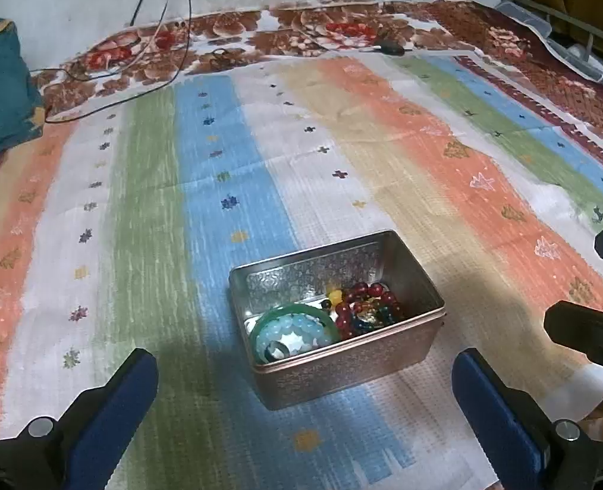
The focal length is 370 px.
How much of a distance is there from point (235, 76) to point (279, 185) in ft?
1.372

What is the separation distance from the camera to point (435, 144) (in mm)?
514

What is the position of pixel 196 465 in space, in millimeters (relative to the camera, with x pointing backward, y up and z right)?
(-218, -156, -75)

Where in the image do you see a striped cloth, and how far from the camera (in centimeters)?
[156, 192], 45.4 centimeters

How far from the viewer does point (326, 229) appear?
0.395m

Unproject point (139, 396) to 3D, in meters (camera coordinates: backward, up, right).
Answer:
(-0.094, -0.045, -0.048)

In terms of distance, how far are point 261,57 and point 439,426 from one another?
0.841 m

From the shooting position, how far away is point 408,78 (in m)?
0.710

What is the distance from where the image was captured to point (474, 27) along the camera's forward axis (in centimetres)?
93.7

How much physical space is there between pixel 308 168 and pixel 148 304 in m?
0.263

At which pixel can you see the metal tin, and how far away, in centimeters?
(338,317), 31.4 centimeters

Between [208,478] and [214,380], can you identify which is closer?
[208,478]

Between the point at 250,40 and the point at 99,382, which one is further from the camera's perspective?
the point at 250,40

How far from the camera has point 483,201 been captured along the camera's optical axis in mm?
427

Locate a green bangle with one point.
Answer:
(294,329)

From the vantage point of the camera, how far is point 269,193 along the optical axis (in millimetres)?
440

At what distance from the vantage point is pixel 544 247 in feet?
1.200

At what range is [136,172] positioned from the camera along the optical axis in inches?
19.22

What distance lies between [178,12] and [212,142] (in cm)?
66.9

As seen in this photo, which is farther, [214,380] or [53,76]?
[53,76]
